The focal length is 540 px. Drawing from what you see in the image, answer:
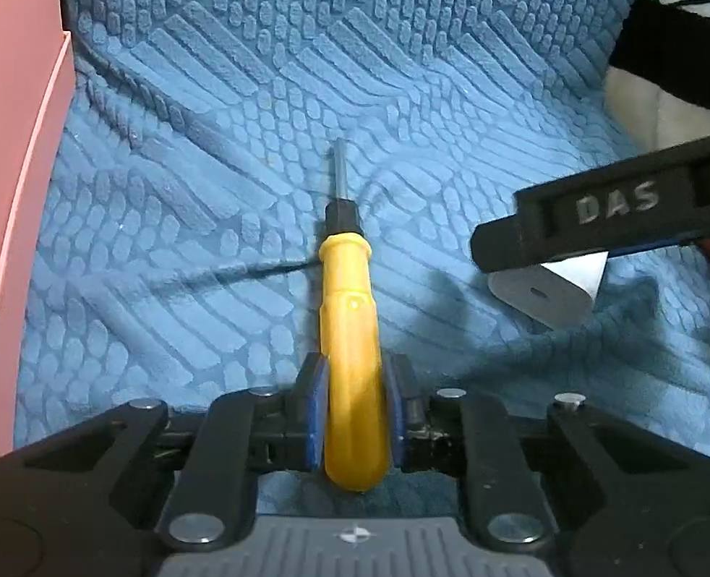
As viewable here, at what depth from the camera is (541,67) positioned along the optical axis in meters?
0.324

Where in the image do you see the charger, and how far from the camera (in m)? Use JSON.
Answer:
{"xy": [544, 294], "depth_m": 0.189}

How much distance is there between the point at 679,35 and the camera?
0.271m

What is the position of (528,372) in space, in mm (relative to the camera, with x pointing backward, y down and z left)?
(-198, 32, -65)

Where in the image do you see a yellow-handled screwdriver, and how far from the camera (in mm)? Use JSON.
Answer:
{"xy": [349, 323], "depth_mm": 166}

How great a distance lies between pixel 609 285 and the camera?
235 mm

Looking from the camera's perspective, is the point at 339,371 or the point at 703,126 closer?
the point at 339,371

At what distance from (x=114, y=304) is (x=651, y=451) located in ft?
0.560

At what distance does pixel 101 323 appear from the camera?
176mm

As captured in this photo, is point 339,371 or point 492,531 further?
point 339,371

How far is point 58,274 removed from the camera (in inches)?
7.20

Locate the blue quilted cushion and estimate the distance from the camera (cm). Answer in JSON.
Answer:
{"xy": [360, 41], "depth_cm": 28.9}

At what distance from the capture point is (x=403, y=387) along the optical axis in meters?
0.122

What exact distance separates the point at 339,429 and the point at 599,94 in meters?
0.315

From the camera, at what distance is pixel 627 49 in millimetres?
315

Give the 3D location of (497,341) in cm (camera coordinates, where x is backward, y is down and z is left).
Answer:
(-20.4, 2.1, -5.4)

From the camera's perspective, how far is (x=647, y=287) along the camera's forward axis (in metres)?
0.238

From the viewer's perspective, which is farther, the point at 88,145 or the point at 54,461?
the point at 88,145

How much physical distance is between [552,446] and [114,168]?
20.9 centimetres

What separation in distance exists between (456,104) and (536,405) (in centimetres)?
18.6
